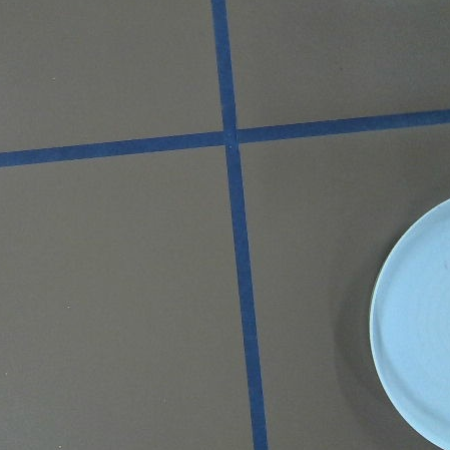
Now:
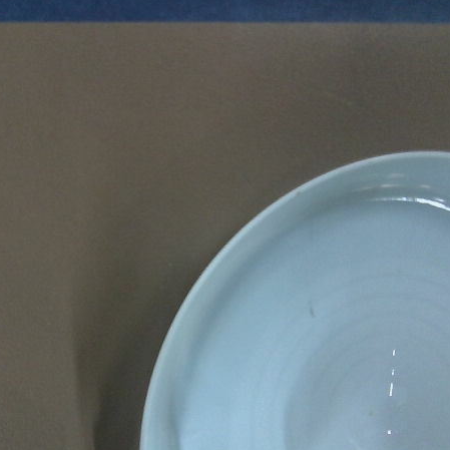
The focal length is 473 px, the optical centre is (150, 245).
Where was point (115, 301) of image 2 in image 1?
[348, 263]
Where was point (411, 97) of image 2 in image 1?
out of view
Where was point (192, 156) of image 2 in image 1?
[383, 193]
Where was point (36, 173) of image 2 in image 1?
[309, 205]
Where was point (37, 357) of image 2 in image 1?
[311, 290]
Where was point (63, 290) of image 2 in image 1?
[323, 258]
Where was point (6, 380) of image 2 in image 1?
[297, 301]
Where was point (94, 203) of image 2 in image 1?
[336, 217]
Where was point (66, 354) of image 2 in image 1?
[325, 289]
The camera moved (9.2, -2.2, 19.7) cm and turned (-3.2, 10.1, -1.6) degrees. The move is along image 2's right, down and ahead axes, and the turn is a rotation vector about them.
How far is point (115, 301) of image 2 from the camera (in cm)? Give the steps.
Same point in image 1: (348, 263)
Lens distortion: small
Corrected for the turn = (348, 263) rotated by (3.2, -10.1, 1.6) degrees = (256, 240)
Parallax in x = 256 - 115 = 141 px
Pixels from centre = 256 - 150 = 106 px
Depth = (focal length * move right - pixels from centre * move ahead) / parallax = (473 * 9.2 - 106 * 19.7) / 141 = (4351.6 - 2088.2) / 141 = 2263.4 / 141 = 16.1 cm
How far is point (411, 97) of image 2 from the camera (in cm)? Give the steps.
Same point in image 1: out of view, so can't triangulate
Depth by eye: about 17.4 cm
